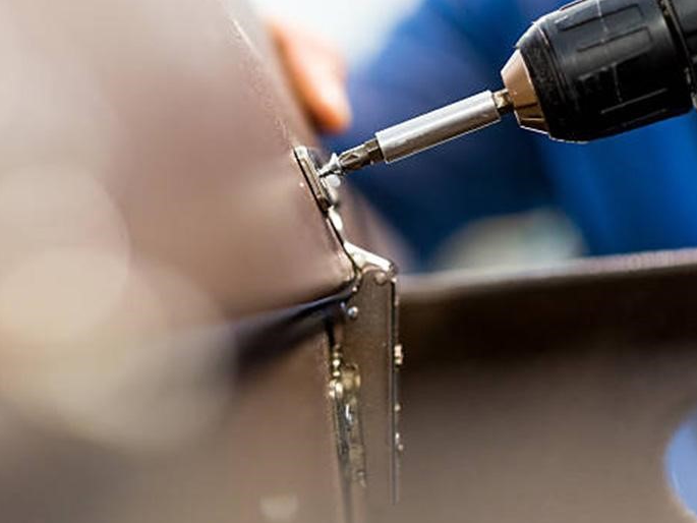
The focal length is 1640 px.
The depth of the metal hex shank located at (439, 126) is 0.597 m.
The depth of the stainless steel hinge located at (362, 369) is 0.627 m.
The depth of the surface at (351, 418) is 0.631 m.
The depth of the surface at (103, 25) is 0.497 m.
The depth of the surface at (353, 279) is 0.617 m.
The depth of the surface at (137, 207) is 0.476 m.
